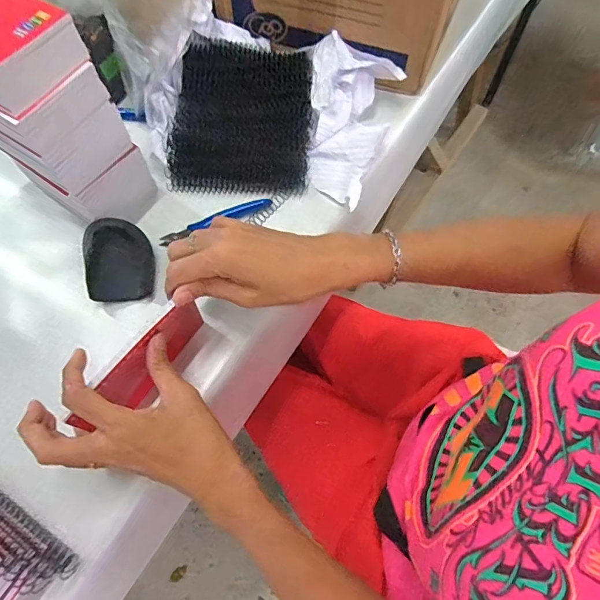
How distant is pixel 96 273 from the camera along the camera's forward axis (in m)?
0.425

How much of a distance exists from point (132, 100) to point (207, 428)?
0.417 meters

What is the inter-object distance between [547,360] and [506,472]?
0.245 feet

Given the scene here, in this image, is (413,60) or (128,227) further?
(413,60)

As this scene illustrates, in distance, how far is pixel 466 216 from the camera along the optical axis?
1368 millimetres

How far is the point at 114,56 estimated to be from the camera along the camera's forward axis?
0.507 meters

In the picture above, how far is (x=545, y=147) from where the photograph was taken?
1.437 m

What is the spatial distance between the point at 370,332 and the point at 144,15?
1.472 ft

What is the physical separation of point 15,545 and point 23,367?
0.169m

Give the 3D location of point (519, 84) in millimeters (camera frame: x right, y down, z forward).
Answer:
(840, -827, 1668)

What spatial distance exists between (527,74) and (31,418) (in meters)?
1.962

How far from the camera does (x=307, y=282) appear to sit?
33.0 cm

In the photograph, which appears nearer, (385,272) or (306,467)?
(385,272)

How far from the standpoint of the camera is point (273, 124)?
50.9cm

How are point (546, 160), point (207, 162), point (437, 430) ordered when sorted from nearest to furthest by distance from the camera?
1. point (437, 430)
2. point (207, 162)
3. point (546, 160)

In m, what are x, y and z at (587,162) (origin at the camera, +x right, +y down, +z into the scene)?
(0.952, -0.456, 1.441)

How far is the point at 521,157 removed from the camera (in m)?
1.409

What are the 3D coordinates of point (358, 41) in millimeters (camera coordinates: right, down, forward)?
(69, -304, 513)

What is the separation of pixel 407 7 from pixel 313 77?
12.2 cm

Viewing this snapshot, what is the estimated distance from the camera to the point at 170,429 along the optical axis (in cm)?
31.3

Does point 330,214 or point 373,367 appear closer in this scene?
point 330,214

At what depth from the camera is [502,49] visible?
125.4cm

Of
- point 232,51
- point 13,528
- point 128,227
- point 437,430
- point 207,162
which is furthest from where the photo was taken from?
point 232,51
